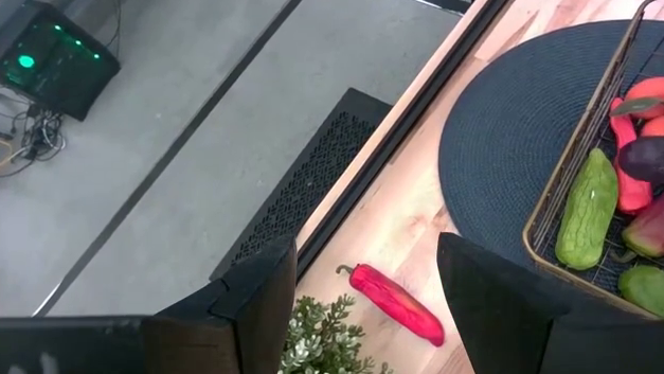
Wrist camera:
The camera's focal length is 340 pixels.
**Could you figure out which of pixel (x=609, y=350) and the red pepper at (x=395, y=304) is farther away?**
red pepper at (x=395, y=304)

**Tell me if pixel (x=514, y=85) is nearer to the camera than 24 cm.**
No.

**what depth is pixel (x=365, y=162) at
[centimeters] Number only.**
47

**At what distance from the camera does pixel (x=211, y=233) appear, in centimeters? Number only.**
157

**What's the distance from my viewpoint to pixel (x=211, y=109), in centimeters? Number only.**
186

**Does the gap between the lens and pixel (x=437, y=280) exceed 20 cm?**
Yes.

